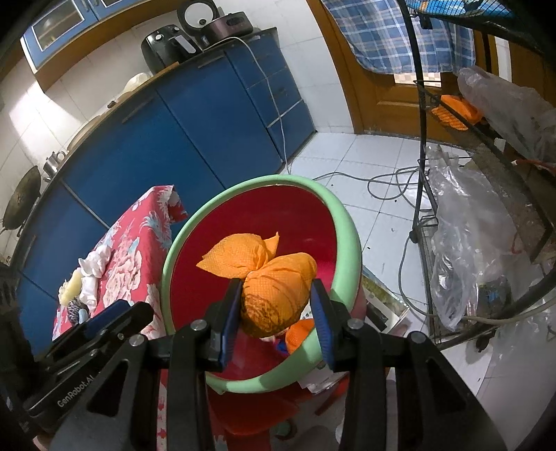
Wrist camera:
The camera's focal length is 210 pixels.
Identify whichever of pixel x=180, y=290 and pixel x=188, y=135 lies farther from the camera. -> pixel x=188, y=135
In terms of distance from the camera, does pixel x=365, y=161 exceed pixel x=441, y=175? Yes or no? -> yes
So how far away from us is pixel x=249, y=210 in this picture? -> 30.2 cm
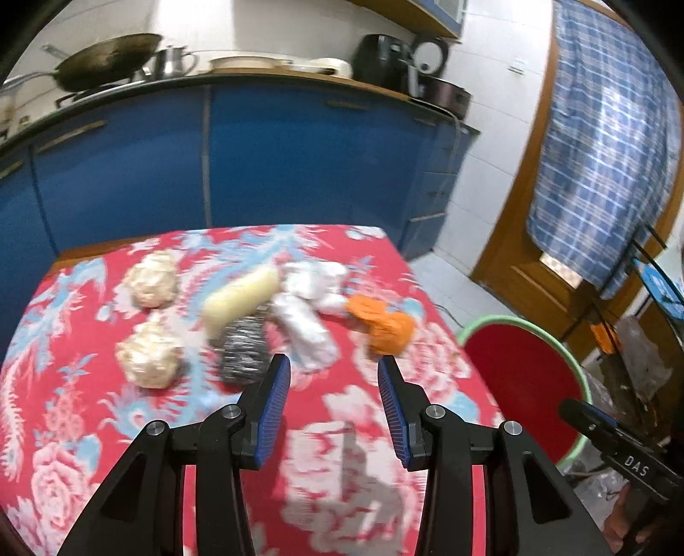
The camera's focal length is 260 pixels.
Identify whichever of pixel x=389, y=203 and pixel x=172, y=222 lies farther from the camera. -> pixel x=389, y=203
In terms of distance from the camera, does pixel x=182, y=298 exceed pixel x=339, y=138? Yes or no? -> no
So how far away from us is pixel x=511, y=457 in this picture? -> 5.1 cm
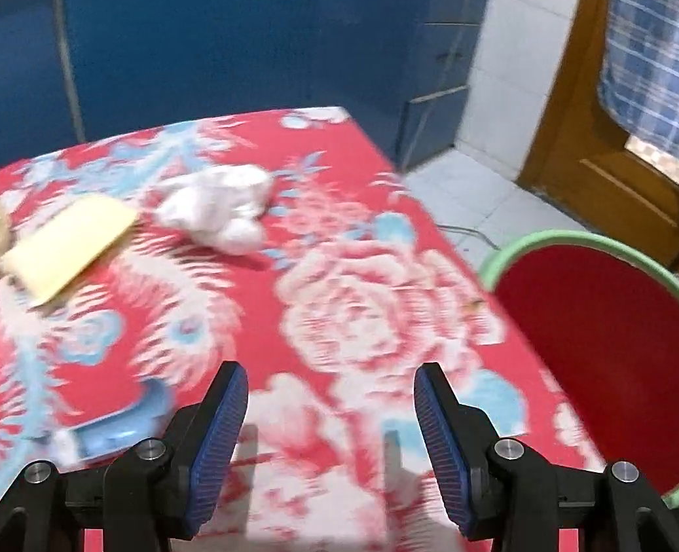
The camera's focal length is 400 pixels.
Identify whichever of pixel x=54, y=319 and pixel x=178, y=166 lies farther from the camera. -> pixel x=178, y=166
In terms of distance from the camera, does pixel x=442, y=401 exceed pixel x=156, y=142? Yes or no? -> no
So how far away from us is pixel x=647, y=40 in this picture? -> 75.9 cm
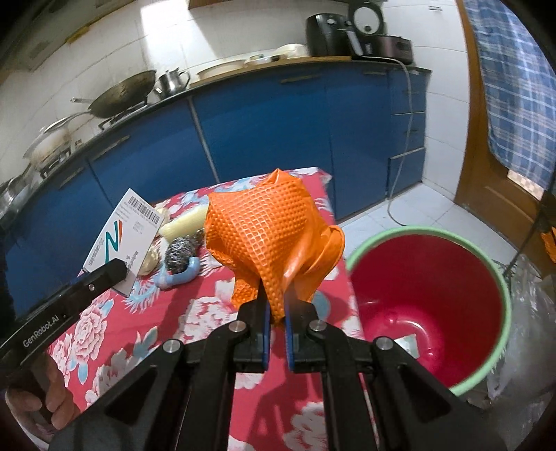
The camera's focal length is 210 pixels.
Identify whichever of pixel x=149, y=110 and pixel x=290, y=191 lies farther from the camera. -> pixel x=149, y=110
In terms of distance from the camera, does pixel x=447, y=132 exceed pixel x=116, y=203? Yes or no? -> yes
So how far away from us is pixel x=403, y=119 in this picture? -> 86.0 cm
